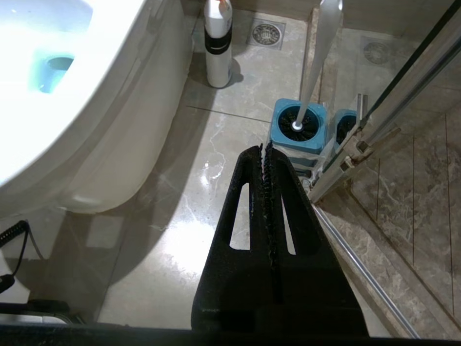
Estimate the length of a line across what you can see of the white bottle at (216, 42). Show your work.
Physical size ~ 5.6 cm
Edges: (205, 42), (230, 42)
Size in the image = 230 - 205 = 25 px
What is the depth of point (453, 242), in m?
0.684
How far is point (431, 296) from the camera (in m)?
0.652
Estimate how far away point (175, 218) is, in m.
0.705
